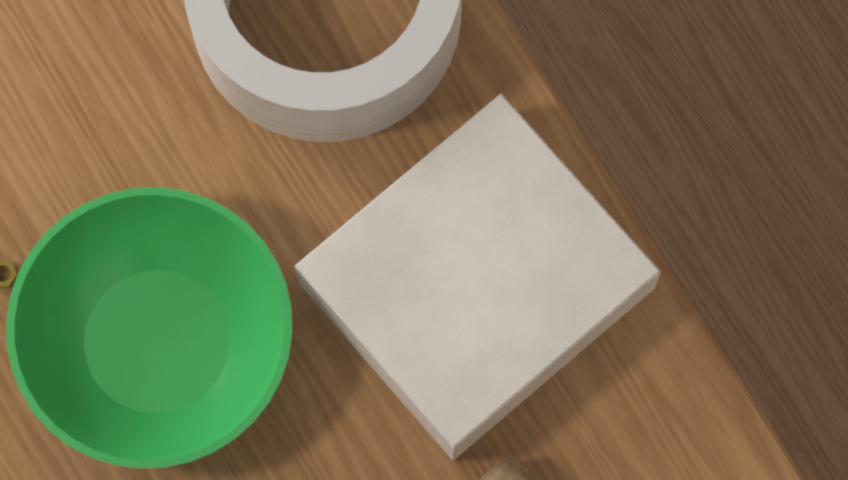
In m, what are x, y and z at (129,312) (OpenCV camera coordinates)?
(-0.112, 0.027, 1.141)

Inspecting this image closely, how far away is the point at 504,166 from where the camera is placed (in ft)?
3.681

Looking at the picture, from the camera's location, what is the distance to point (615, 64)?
6.620ft

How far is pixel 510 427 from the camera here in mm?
1135

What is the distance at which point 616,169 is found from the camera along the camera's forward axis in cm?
200.2

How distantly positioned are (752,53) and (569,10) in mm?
126

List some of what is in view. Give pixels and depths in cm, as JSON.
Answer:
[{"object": "bowl", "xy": [149, 327], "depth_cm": 114.0}]

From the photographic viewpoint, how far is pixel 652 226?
1.994m

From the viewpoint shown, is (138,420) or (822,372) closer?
(138,420)

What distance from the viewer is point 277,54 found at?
45.93 inches

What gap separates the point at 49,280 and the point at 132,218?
0.127ft

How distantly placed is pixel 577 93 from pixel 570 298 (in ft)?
2.990

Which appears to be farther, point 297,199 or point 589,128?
point 589,128

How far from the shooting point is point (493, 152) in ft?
3.685

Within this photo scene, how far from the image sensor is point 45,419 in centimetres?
110.2

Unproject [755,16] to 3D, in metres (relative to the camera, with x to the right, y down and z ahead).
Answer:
(0.223, -0.150, 2.024)

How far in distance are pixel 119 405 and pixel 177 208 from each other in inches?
3.06
